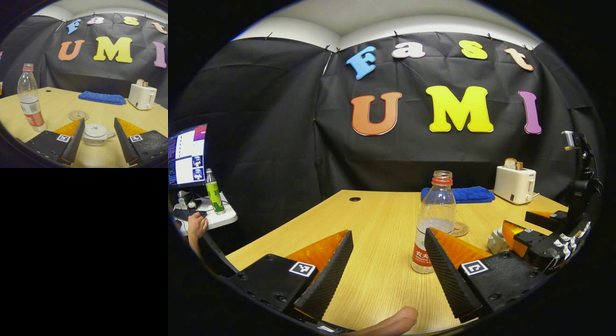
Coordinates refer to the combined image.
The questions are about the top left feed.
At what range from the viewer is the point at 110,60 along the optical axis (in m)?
0.600

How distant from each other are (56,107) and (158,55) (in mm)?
904

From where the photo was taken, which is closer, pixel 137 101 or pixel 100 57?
pixel 137 101

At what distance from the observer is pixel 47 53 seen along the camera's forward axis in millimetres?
885

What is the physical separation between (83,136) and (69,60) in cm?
77.7

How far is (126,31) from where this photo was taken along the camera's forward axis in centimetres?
50.2

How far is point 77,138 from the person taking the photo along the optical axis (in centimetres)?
8.4

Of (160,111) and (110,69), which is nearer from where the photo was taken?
(160,111)

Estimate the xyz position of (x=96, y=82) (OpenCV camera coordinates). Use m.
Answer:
(0.108, -0.013, 0.664)

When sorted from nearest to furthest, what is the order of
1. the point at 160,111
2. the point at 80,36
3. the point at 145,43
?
the point at 160,111, the point at 145,43, the point at 80,36

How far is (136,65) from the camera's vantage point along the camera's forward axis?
1.624ft

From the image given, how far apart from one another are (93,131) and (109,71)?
571 mm

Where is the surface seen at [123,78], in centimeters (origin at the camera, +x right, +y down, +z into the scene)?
(32.8, -5.5, 55.8)

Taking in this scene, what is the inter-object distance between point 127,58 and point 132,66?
8.6 cm

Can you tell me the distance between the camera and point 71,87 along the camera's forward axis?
2.550 feet

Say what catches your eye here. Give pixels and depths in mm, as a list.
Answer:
- lidded teapot (96,134): 122 mm

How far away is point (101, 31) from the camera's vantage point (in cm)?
61.8

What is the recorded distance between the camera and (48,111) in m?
0.318
